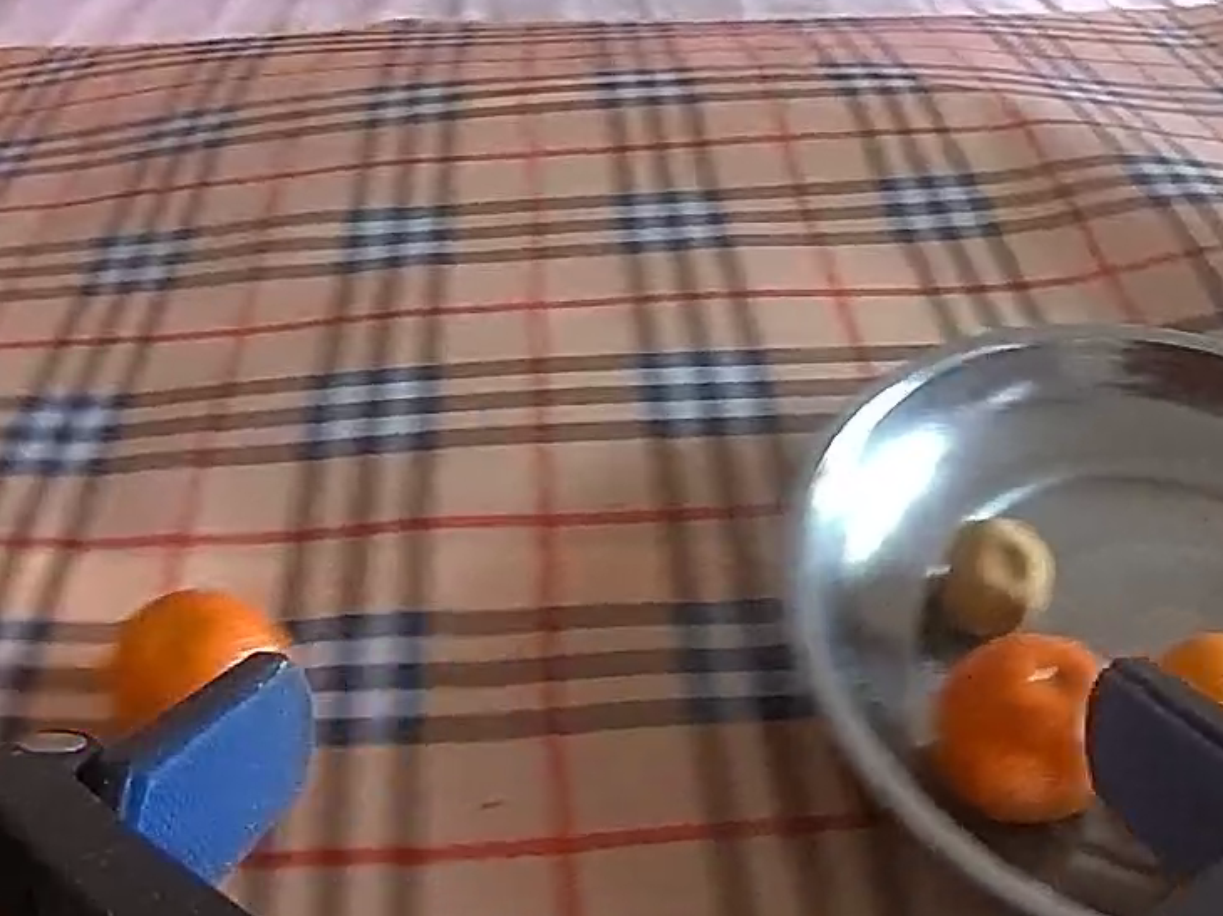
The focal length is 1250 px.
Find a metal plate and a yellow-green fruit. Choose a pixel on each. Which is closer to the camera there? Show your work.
Metal plate: at (1160, 452), depth ≈ 35.3 cm
Yellow-green fruit: at (1002, 566), depth ≈ 29.0 cm
Comparison: 29.0 < 35.3
Closer: yellow-green fruit
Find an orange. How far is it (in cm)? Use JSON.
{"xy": [1011, 717], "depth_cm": 24.5}
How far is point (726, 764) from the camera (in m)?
0.265
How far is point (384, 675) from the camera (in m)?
0.282
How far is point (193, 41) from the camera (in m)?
0.596
